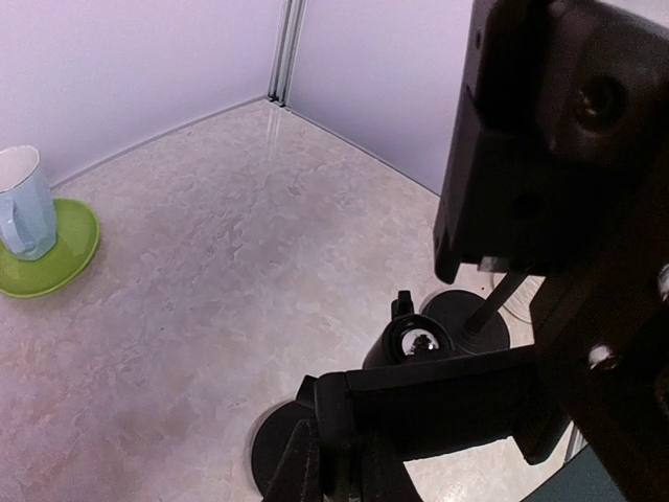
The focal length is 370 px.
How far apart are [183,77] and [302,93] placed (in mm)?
269

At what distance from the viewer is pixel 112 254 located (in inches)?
14.22

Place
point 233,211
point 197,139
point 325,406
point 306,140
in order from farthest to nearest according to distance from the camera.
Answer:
point 306,140
point 197,139
point 233,211
point 325,406

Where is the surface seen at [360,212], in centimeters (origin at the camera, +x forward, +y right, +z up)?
(50.1, 3.3, 5.3)

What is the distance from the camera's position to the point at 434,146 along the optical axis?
2.027 ft

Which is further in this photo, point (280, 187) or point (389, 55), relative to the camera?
point (389, 55)

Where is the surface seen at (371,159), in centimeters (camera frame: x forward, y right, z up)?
(60.5, 6.0, 15.4)

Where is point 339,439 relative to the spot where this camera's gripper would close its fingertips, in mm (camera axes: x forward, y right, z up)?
(-21, -1, 10)

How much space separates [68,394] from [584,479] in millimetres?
358

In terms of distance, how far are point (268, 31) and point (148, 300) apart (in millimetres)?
544

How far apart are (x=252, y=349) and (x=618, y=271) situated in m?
0.32

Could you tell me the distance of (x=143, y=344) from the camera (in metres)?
0.30

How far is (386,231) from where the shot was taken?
1.597 feet

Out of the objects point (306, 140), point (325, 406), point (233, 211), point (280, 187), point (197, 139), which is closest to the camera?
point (325, 406)

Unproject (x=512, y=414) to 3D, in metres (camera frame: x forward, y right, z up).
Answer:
(0.098, 0.055, -0.050)

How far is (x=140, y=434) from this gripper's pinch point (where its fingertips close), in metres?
0.25

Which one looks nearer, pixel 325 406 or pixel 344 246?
pixel 325 406

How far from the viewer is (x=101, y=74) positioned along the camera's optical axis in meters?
0.40

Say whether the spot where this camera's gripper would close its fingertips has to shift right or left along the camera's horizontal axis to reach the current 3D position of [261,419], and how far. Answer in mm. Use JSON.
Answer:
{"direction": "left", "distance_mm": 64}

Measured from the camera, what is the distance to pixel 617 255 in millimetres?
43

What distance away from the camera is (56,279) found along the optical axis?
31.4 cm

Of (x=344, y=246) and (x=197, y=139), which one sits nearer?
(x=344, y=246)

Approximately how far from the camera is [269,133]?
1.950 ft

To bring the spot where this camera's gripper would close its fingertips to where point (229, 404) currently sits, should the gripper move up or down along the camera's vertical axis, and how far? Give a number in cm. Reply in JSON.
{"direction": "down", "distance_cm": 8.0}

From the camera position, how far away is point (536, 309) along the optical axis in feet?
0.24

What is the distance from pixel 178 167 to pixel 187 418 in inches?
13.78

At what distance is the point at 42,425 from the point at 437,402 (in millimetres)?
329
